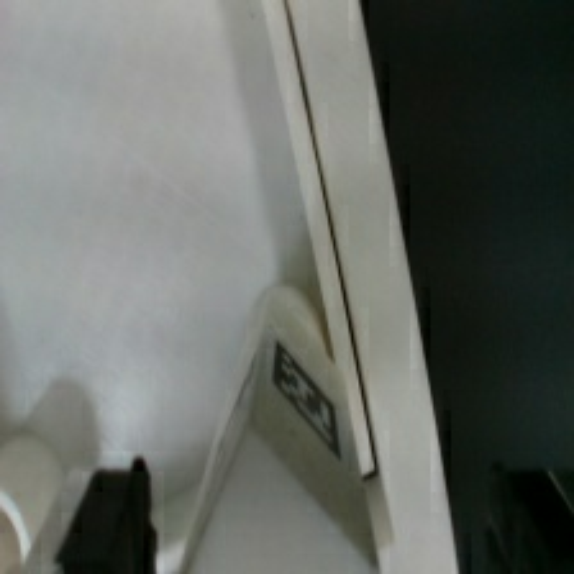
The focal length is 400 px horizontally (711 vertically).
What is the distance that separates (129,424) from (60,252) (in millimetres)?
47

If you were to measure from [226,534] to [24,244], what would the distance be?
0.424 feet

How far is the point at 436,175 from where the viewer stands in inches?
6.15

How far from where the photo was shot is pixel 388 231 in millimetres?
131

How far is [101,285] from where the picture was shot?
16.1 centimetres

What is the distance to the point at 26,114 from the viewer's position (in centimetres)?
15.5

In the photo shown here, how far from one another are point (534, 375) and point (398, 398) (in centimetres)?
6.8

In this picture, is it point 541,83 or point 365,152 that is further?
point 541,83

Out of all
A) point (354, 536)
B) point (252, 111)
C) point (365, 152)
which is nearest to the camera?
point (354, 536)

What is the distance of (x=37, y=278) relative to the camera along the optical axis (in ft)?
0.529

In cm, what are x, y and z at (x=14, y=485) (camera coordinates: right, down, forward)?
(-11.2, 4.6, 16.4)

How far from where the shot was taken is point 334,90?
12.7 centimetres

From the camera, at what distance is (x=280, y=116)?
0.499 ft

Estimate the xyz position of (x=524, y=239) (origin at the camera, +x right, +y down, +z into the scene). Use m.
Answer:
(0.091, -0.009, 0.159)

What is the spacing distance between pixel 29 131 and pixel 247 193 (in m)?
0.084

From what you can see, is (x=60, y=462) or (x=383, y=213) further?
(x=60, y=462)

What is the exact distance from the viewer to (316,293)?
15.8cm

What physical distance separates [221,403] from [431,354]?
8.6cm

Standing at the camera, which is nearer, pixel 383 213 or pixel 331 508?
pixel 331 508

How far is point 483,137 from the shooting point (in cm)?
15.5

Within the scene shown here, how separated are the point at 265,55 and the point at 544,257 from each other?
4.62 inches

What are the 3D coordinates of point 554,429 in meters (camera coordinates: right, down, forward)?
(0.109, 0.034, 0.168)

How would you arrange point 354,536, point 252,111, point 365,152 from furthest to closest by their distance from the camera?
point 252,111, point 365,152, point 354,536
